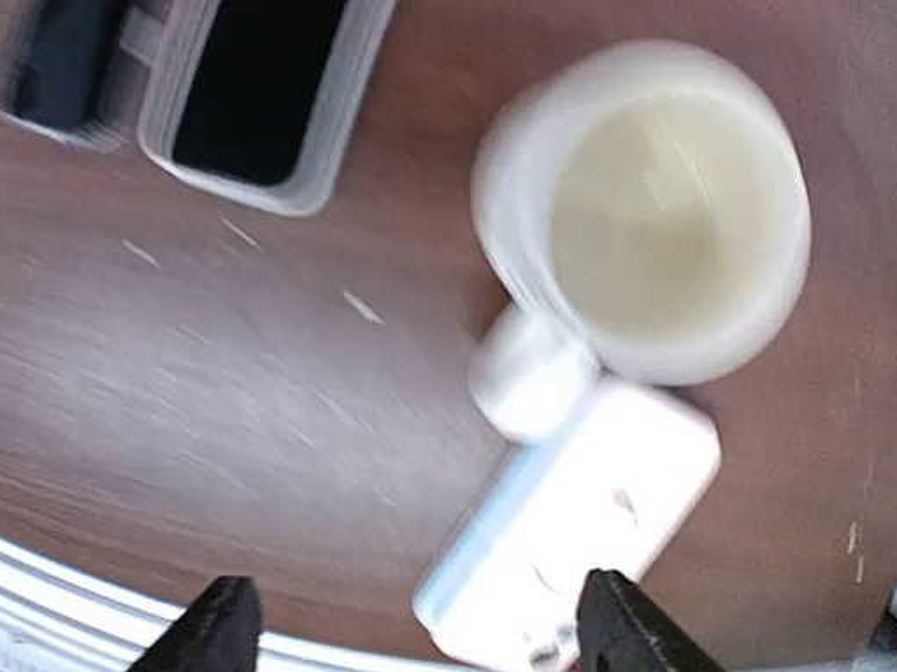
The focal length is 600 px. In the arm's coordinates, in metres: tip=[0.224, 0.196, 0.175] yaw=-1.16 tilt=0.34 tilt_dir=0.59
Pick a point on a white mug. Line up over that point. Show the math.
White mug: pixel (643, 207)
Spot straight below the gripper: (439, 388)
Gap right in the image ~ 0.066 m
Gap up in the image ~ 0.072 m
Image right, in the arm's axes = (cos(yaw), sin(yaw)) = (cos(-1.16), sin(-1.16)) = (0.399, -0.917)
Image up, in the arm's axes = (-sin(yaw), cos(yaw)) = (0.917, 0.399)
Move = gap right * image right + gap up * image up = 0.066 * (0.399, -0.917) + 0.072 * (0.917, 0.399) = (0.092, -0.032) m
Target = tip + move = (0.224, 0.196) + (0.092, -0.032) = (0.316, 0.164) m
Distance to move = sqrt(0.092**2 + (-0.032)**2) = 0.097 m
Lined up to begin with (within 0.02 m)? 0.097 >= 0.02, so no
